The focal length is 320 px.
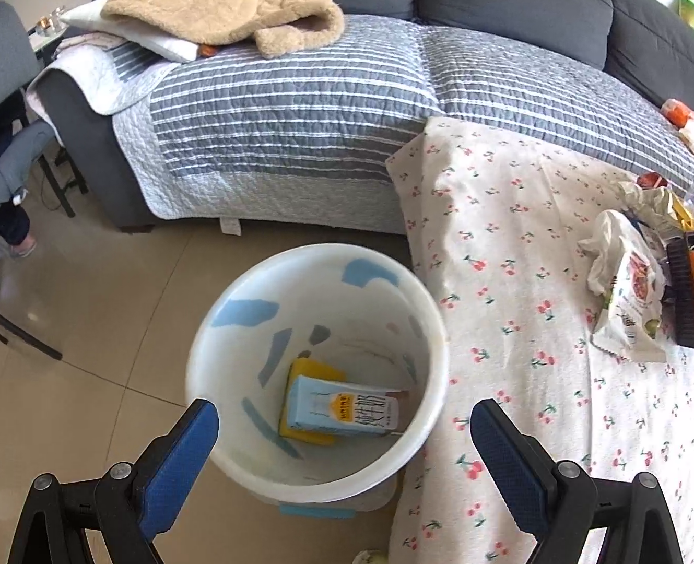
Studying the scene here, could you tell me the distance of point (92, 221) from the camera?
77.2 cm

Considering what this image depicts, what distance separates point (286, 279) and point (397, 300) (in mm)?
92

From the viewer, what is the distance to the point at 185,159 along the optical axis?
471mm

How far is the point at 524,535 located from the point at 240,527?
16.56 inches

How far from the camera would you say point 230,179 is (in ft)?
1.66

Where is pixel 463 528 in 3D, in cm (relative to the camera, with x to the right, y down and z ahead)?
(6.6, 13.4, 12.9)

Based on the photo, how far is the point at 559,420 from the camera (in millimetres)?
156

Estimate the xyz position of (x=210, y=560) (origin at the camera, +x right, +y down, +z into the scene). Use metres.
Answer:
(-0.215, 0.421, 0.319)

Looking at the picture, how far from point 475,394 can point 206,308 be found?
1.743 feet

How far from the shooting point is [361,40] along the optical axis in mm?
411

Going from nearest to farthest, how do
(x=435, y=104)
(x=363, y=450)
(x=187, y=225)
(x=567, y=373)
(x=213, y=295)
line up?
(x=567, y=373), (x=363, y=450), (x=435, y=104), (x=213, y=295), (x=187, y=225)

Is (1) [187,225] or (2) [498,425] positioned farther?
(1) [187,225]

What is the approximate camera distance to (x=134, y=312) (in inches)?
22.74

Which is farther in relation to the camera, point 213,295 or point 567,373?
point 213,295

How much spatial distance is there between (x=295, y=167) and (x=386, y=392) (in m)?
0.35

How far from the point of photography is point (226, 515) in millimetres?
367

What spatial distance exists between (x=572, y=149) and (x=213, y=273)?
0.68 metres

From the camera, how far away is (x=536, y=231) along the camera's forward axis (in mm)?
246

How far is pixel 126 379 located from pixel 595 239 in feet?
2.42

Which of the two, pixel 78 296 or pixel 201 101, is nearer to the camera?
pixel 201 101

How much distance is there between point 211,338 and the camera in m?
0.23

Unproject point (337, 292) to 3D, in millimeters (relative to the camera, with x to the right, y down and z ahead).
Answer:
(-8, 9, 280)

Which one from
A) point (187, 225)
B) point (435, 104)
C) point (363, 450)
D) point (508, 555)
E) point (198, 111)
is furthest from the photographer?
point (187, 225)
